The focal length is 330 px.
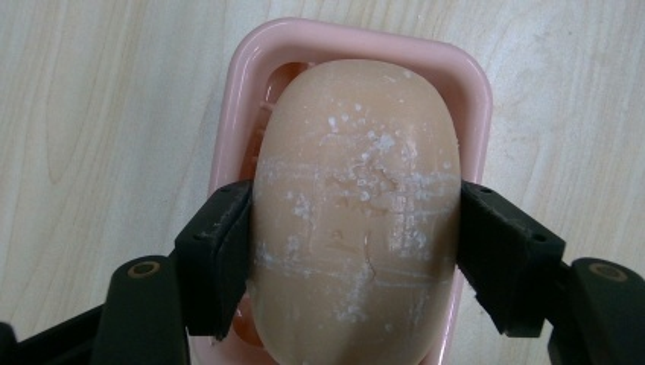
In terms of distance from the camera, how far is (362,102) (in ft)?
0.256

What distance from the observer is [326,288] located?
75 millimetres

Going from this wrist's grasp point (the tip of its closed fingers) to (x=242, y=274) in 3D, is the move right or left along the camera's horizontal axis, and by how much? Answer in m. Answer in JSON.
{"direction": "left", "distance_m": 0.029}

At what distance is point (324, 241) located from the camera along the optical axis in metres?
0.076

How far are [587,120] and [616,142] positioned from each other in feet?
0.050

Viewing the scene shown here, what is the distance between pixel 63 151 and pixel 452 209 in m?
0.149

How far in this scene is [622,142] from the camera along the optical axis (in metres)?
0.137

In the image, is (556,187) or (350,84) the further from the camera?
(556,187)

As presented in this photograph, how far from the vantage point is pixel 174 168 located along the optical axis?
13.4 cm

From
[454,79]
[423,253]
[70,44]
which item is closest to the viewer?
[423,253]

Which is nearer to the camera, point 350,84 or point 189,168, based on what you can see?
point 350,84

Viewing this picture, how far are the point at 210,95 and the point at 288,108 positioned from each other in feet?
0.213

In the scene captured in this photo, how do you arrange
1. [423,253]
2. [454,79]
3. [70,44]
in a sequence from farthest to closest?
[70,44], [454,79], [423,253]

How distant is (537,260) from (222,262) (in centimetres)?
6.4

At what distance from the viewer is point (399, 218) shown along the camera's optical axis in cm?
7.6

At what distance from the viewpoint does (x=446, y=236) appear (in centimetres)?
8.1

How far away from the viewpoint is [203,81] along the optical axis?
0.437 feet

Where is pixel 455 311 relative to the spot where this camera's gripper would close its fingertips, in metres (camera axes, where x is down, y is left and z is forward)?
(0.045, -0.045, 0.021)

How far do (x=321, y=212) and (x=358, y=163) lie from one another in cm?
1.4

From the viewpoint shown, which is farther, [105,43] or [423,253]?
[105,43]

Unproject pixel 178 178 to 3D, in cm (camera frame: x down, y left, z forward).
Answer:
(-0.2, 5.9, 13.5)

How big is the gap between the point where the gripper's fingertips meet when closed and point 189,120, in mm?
74

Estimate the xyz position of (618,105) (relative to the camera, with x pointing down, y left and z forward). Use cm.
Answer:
(-3.2, -12.3, 13.6)

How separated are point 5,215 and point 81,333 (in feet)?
0.374

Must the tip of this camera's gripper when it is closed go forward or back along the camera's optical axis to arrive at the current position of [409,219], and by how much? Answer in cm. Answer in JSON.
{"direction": "back", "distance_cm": 3.7}

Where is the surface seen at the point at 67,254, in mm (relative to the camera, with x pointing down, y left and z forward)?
(30, 106, 136)

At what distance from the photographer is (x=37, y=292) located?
136mm
